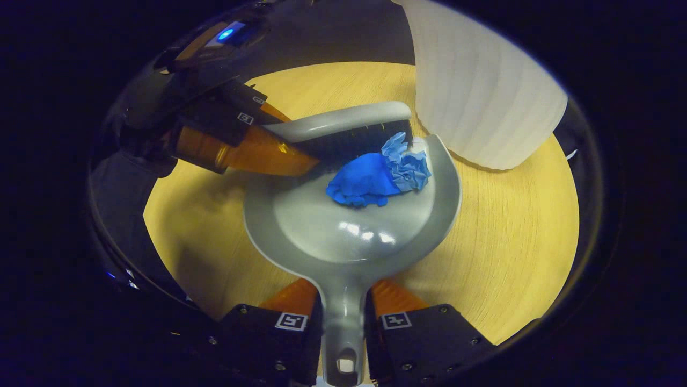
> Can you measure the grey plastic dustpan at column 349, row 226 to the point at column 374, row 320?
about 0.10 m
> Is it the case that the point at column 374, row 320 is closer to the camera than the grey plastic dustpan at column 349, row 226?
yes
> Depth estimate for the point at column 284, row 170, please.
about 0.14 m
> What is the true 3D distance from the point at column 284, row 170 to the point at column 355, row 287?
about 0.12 m
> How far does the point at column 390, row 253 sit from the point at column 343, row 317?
about 0.08 m
